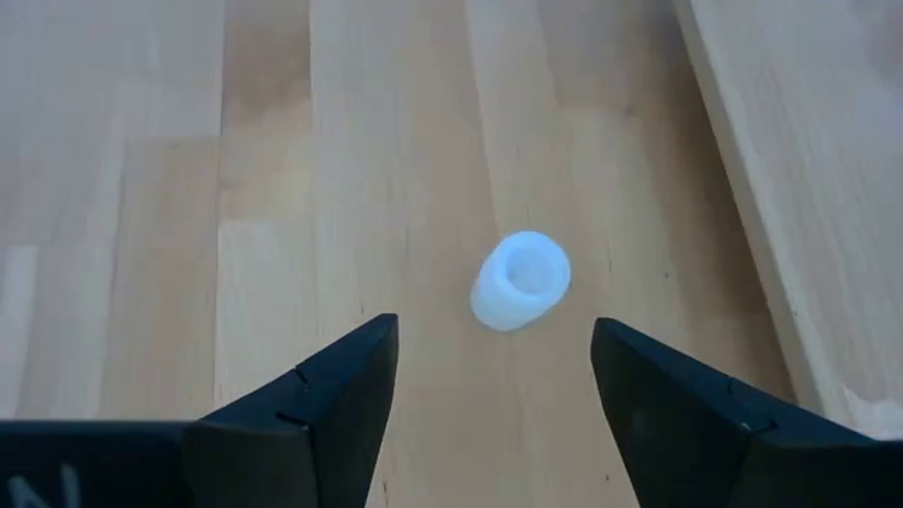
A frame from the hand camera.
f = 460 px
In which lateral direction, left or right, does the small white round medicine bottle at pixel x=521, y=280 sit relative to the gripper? right
